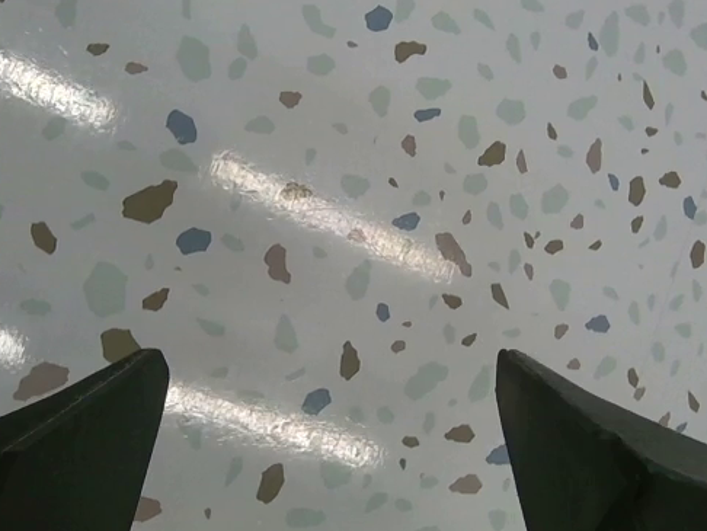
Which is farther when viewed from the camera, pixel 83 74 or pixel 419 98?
pixel 419 98

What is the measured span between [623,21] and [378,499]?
0.318 meters

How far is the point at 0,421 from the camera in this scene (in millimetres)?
96

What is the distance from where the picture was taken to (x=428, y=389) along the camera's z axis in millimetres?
309

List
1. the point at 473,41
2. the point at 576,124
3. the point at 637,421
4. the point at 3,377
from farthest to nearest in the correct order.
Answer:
1. the point at 576,124
2. the point at 473,41
3. the point at 3,377
4. the point at 637,421

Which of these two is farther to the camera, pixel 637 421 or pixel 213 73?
pixel 213 73

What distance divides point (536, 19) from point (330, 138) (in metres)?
0.145

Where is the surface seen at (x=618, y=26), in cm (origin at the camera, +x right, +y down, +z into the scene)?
(16.3, -14.6, 34.4)

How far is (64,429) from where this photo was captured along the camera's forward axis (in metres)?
0.096

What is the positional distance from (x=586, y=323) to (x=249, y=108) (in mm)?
236

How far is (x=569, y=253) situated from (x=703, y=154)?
13.1cm

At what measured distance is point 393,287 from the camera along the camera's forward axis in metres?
0.298

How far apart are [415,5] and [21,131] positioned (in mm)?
197

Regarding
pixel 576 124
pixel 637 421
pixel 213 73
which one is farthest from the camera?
pixel 576 124

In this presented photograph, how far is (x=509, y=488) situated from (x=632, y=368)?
0.114 meters

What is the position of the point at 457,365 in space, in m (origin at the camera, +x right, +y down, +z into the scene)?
(0.058, 0.056, 0.315)

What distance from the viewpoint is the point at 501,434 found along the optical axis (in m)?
0.328

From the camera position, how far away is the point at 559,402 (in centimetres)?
10.4

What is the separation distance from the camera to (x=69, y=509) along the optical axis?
9.8 cm

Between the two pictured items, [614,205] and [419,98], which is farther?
[614,205]

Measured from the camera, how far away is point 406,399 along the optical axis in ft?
0.998

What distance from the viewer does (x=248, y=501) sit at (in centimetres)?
27.5

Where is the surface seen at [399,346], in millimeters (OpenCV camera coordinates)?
(24, 43, 301)
